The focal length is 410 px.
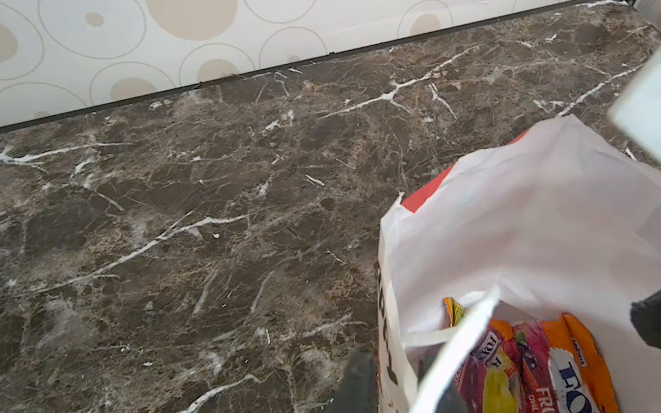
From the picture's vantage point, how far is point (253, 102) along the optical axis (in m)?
0.561

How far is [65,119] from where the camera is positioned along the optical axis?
56.6 centimetres

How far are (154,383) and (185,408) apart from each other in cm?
3.6

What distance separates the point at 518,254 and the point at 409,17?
447 mm

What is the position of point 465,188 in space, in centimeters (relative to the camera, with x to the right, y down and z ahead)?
(7.7, -0.9, 22.3)

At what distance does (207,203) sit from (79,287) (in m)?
0.134

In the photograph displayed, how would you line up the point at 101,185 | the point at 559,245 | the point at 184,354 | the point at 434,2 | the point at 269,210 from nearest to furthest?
the point at 559,245 < the point at 184,354 < the point at 269,210 < the point at 101,185 < the point at 434,2

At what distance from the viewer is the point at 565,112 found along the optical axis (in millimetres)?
515

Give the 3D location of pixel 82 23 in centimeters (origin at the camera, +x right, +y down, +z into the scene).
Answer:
(-29.1, -20.7, 51.4)

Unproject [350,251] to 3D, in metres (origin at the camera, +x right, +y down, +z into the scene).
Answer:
(0.024, 0.043, 0.445)

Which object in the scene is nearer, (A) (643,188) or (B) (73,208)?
(A) (643,188)

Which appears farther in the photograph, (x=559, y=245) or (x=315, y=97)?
(x=315, y=97)

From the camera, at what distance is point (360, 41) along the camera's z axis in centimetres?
62.7

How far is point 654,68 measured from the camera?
3.10 inches

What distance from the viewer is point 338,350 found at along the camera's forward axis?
0.400 m

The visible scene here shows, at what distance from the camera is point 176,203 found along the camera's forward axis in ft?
1.613

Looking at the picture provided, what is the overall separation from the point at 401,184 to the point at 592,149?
0.280 meters

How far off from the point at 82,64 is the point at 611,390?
65.9 centimetres

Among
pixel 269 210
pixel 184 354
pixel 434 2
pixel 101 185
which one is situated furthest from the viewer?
pixel 434 2

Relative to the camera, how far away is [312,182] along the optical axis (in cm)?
49.2

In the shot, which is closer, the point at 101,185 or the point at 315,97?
the point at 101,185

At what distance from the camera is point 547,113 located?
51.7cm

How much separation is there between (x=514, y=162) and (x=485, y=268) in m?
0.140
